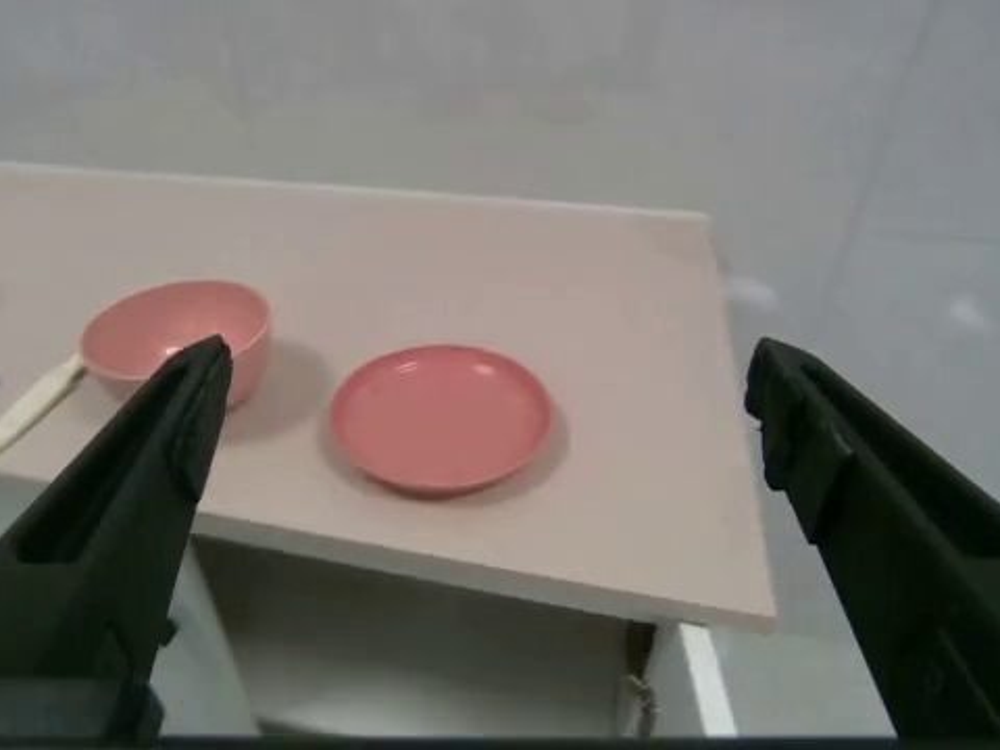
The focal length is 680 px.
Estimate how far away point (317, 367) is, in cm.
59.7
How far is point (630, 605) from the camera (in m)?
0.407
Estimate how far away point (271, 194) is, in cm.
92.0
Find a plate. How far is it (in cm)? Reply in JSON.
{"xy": [442, 417], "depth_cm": 53.8}
